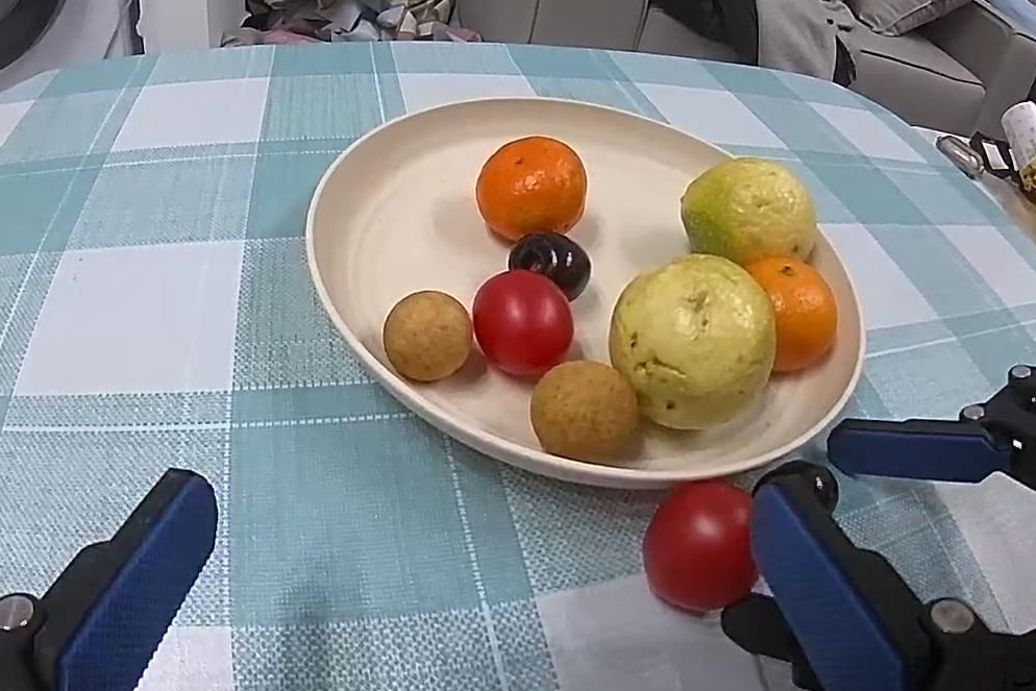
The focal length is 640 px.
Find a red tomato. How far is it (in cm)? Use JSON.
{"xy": [519, 312], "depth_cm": 17.8}
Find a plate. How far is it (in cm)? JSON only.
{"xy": [392, 213], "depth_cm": 24.0}
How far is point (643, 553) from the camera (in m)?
0.145
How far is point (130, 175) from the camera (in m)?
0.256
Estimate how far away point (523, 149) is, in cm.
22.8
